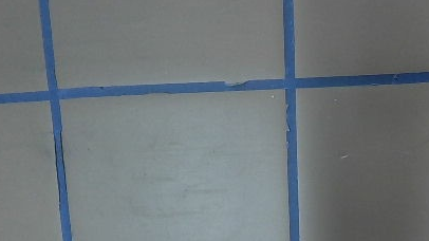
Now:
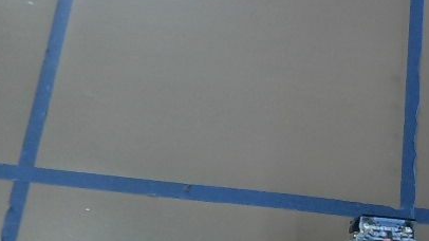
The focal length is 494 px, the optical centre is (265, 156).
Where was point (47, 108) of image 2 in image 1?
[294, 38]
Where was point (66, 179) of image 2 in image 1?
[317, 83]
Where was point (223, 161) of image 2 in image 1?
[417, 53]
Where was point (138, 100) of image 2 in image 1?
[354, 21]
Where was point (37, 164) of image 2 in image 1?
[297, 76]
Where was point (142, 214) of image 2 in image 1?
[370, 97]
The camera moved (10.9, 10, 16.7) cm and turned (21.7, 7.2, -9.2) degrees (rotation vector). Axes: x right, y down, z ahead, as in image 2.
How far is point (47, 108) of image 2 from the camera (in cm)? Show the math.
In image 1: (294, 38)
Lens distortion: small
With the camera's turn undone = (294, 38) rotated by (-21.7, -7.2, 9.2) degrees = (235, 228)
Disparity in x = 235 - 47 = 188 px
Pixels from centre = 235 - 265 = -30 px
Depth = (focal length × move right - pixels from centre × move ahead) / disparity = (494 × 10.9 - (-30) × 16.7) / 188 = (5384.6 - (-501)) / 188 = 5885.6 / 188 = 31.3 cm
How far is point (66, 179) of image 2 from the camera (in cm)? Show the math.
In image 1: (317, 83)
Lens distortion: small
With the camera's turn undone = (317, 83) rotated by (-21.7, -7.2, 9.2) degrees = (250, 276)
Disparity in x = 250 - 66 = 184 px
Pixels from centre = 250 - 265 = -15 px
Depth = (focal length × move right - pixels from centre × move ahead) / disparity = (494 × 10.9 - (-15) × 16.7) / 184 = (5384.6 - (-250.5)) / 184 = 5635.1 / 184 = 30.6 cm
